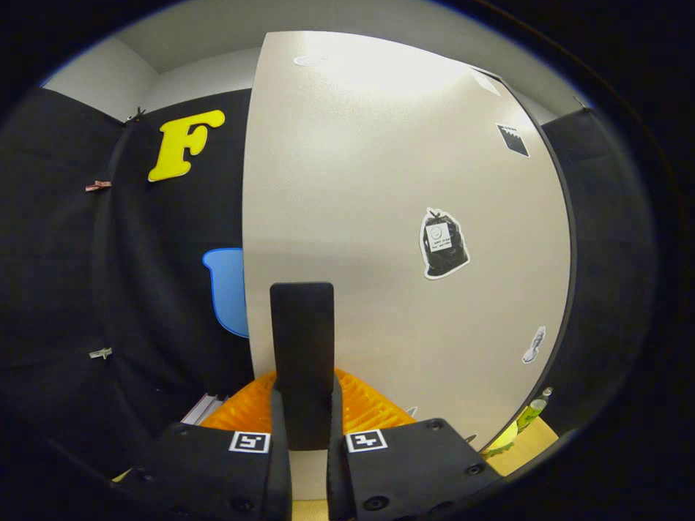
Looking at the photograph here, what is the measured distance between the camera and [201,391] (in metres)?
0.558

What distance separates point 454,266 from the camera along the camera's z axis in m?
0.180

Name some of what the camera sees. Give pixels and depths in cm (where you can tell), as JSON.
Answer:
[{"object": "dark upright handle", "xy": [302, 325]}, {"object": "yellow-green bottle", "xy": [529, 413]}, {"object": "beige cabinet door", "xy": [391, 186], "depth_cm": 17.4}]

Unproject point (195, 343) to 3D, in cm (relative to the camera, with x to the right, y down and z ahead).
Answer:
(-43.6, 28.0, 55.9)

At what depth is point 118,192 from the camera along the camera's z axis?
514mm

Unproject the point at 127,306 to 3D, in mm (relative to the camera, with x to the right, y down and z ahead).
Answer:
(-691, 167, 513)

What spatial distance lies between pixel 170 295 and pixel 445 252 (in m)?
0.706

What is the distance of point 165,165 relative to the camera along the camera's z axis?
55.9 centimetres

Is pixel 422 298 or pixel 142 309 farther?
pixel 142 309

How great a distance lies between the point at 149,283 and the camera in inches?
21.18

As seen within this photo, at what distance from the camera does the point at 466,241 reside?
0.182 m

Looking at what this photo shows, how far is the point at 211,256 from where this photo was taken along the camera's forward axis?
56.9cm

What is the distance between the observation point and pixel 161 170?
557mm

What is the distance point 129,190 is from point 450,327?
3.106 ft

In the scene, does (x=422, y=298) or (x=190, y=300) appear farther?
(x=190, y=300)

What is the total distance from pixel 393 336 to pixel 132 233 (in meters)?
0.811

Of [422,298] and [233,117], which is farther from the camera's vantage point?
[233,117]

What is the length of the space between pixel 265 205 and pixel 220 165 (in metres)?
0.602
